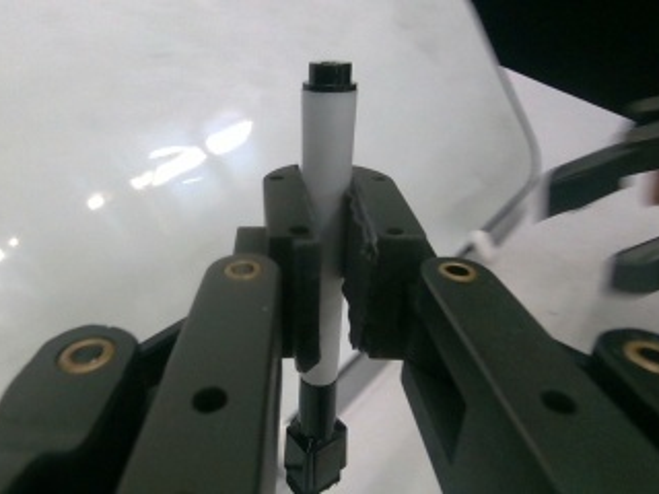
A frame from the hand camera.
**Quick one: depth of the marker at <328, 155>?
[a] 5.6 inches [b] 3.9 inches [c] 2.7 inches [d] 8.2 inches**
b

**How much distance separates the camera from the spot at <349, 46>?
[a] 4.6 inches [b] 9.7 inches**
b

**The spot at <95, 204> or the spot at <264, 324>, which one's closer?
[a] the spot at <264, 324> [b] the spot at <95, 204>**
a

**What's the length of the vector from the marker at <328, 155> to the spot at <349, 46>?
[a] 9.7 inches [b] 6.9 inches**
b

**In this picture, how far from the camera is the spot at <390, 25>?
[a] 5.6 inches [b] 20.2 inches [c] 10.6 inches**
c

